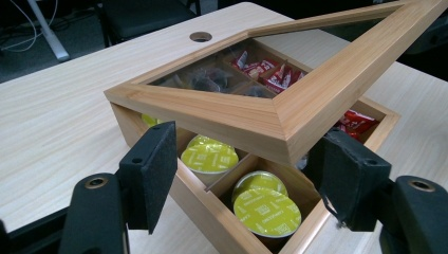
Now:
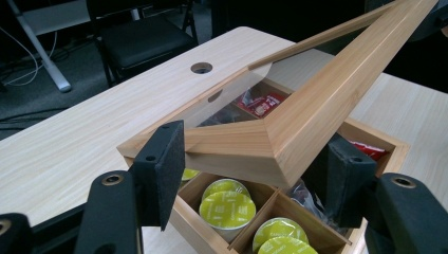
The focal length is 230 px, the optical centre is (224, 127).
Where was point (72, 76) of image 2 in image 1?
[71, 47]
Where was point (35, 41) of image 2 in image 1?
[35, 8]
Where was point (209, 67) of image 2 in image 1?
[209, 37]
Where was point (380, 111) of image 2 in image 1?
[377, 91]
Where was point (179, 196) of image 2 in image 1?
hidden
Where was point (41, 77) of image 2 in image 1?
[40, 45]
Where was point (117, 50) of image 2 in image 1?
[118, 20]
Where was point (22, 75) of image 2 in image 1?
[20, 42]
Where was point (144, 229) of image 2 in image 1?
hidden
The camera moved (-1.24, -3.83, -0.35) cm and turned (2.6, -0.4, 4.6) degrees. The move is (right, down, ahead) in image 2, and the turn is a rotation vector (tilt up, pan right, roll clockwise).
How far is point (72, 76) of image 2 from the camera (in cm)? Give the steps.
Match in image 1: (71, 47)
Lens distortion: small
Corrected for the turn = (71, 47) rotated by (-2.6, 0.4, -4.6) degrees = (70, 71)
Parallax in y = 71 - 76 = -5 px, too small to triangulate
Depth by eye ≈ 162.4 cm
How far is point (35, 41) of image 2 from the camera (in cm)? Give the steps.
Match in image 1: (35, 8)
Lens distortion: small
Corrected for the turn = (35, 8) rotated by (-2.6, 0.4, -4.6) degrees = (33, 36)
Parallax in y = 36 - 41 = -5 px, too small to triangulate
Depth by eye ≈ 153.4 cm
